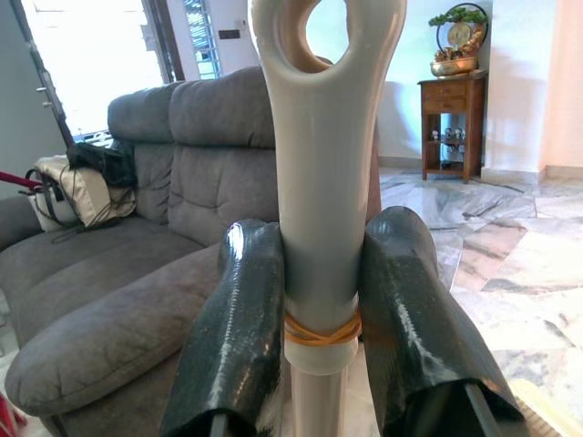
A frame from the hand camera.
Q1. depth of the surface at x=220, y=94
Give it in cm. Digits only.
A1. 101.9

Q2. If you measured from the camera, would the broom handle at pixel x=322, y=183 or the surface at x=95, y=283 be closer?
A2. broom handle at pixel x=322, y=183

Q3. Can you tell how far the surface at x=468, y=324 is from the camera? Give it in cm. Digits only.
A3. 6.2

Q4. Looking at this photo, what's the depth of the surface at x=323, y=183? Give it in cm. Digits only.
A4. 7.8

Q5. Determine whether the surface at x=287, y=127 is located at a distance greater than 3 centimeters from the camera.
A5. yes

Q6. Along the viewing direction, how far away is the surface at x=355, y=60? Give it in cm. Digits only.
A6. 6.4

